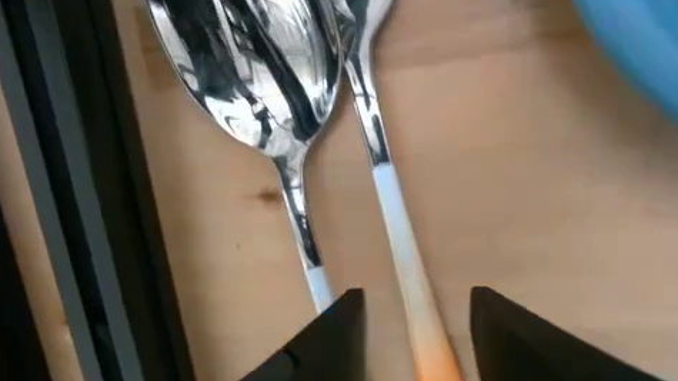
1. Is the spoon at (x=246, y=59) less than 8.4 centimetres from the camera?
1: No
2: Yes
1: No
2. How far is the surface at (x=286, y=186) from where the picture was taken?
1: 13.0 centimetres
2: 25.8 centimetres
1: 13.0 centimetres
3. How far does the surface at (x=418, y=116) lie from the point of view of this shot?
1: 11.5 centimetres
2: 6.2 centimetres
1: 11.5 centimetres
